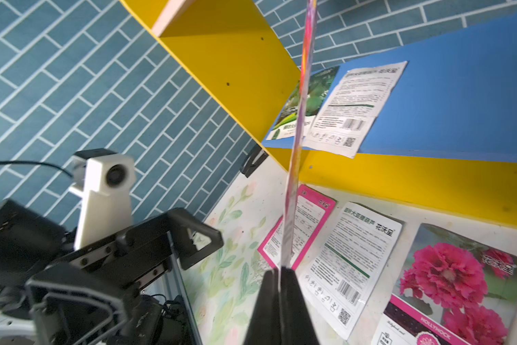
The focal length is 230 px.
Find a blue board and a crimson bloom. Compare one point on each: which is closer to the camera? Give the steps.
Blue board: at (495, 95), depth ≈ 24.2 cm
Crimson bloom: at (445, 272), depth ≈ 29.6 cm
Depths: 24.2 < 29.6
Closer: blue board
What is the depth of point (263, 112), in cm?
50.5
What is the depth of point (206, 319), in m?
0.499
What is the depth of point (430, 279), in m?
0.301
